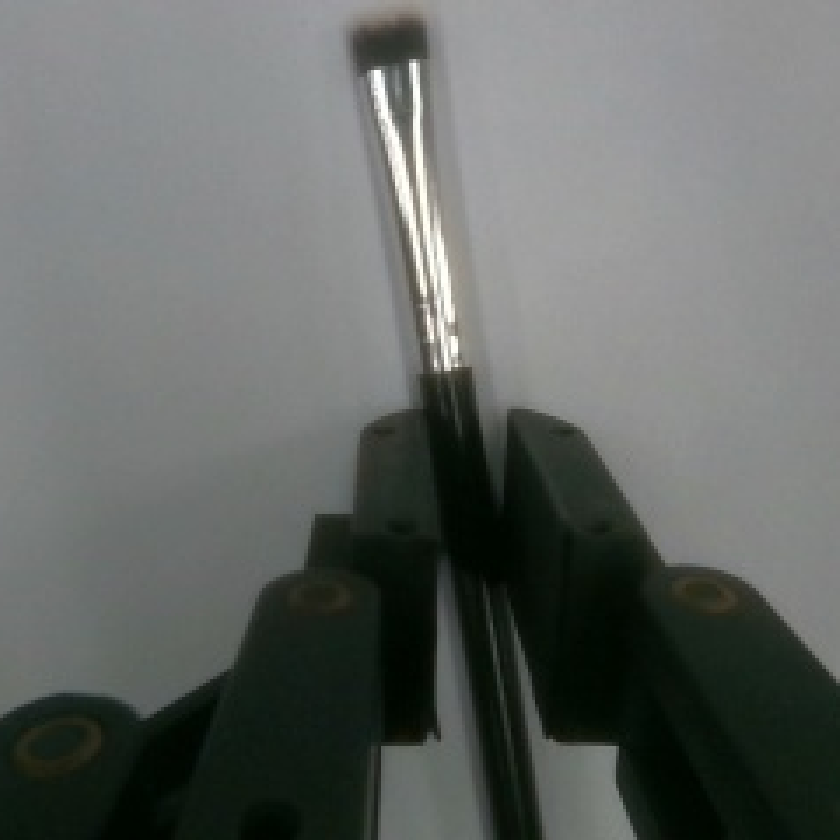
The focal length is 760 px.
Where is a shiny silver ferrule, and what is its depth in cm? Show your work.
Position in the image: (397, 89)
Edges: (392, 65), (453, 370)
Apparent size = √((453 − 392)² + (370 − 65)²) = 311 px
True size ≈ 4.4 cm
Distance from the camera = focal length × true size ÷ apparent size = 760 × 4.4 ÷ 311 = 10.8 cm
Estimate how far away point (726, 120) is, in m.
0.108
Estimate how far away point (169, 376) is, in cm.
11.2
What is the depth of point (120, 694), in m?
0.118
